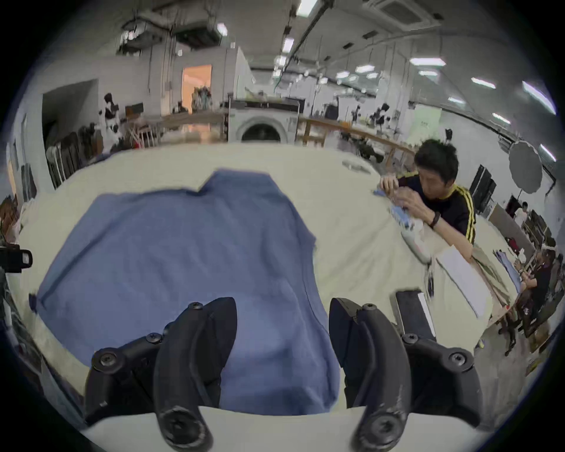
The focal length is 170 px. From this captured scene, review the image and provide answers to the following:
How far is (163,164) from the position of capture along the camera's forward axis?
1.907 ft

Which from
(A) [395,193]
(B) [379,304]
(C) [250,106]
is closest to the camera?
(B) [379,304]

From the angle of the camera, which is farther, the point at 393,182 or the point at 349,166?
the point at 349,166

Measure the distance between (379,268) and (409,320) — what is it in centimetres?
12.2

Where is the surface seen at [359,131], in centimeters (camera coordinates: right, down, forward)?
(74.8, -91.7, 135.0)

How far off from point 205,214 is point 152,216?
0.462 feet

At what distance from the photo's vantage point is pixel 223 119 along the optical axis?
1380 millimetres

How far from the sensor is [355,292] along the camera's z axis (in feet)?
0.811

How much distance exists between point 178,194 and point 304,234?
0.352 m

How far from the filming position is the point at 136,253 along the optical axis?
0.245 metres

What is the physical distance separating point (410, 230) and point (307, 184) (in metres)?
0.342

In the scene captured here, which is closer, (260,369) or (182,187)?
(260,369)

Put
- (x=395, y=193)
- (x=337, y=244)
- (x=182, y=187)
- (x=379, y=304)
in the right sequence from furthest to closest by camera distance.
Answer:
(x=395, y=193) → (x=182, y=187) → (x=337, y=244) → (x=379, y=304)

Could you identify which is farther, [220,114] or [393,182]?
[220,114]

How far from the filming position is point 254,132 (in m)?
1.325

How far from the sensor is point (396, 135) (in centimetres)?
331.0

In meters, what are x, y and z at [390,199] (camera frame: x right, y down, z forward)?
(0.416, -0.102, 0.554)

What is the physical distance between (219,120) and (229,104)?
292 mm

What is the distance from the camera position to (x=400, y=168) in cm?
363.8

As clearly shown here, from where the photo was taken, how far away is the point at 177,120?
1173mm

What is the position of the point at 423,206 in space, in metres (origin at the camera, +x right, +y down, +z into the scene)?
(0.507, -0.070, 0.457)

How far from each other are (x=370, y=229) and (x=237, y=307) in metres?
0.347

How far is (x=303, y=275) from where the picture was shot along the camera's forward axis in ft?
0.885
